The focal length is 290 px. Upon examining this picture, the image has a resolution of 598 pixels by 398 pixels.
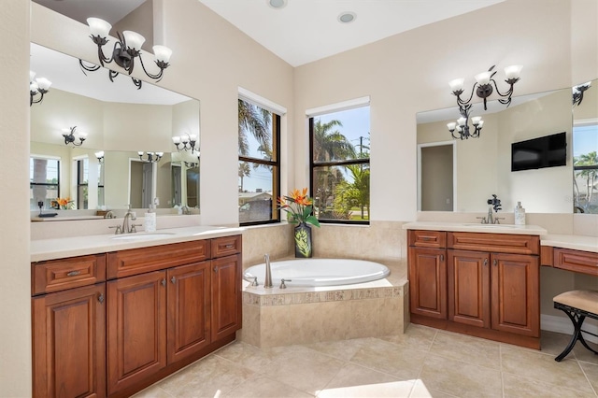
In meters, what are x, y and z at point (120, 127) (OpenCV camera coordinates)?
(-1.36, -0.54, 2.19)

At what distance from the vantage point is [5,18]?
1.08 meters

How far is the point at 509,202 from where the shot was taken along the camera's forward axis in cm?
271

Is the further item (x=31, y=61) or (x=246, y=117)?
(x=246, y=117)

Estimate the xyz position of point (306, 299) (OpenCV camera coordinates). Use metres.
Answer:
(0.06, 0.82, 2.35)

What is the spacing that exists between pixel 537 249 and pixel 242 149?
2904 mm

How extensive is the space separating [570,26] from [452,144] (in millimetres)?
1266

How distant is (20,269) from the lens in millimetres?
1137

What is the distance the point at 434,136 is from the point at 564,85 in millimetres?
1077

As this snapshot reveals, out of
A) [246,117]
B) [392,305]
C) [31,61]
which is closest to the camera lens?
[31,61]

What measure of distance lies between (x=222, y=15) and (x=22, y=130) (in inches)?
91.6

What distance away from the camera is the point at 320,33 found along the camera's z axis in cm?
316

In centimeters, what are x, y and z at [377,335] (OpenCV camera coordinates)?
(67, 117, 246)

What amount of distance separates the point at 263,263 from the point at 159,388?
1.52 m

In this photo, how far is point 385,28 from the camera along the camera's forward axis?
3104 millimetres

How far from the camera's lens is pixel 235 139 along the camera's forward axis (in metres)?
3.02

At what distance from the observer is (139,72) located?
2.21 meters

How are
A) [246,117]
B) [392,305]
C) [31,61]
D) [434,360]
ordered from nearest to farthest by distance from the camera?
[31,61] → [434,360] → [392,305] → [246,117]

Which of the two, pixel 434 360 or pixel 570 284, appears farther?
pixel 570 284

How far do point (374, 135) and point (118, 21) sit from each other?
2.76 meters

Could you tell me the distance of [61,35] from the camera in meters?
1.83

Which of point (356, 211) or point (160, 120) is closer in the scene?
point (160, 120)

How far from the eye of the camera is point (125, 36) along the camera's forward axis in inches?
79.0
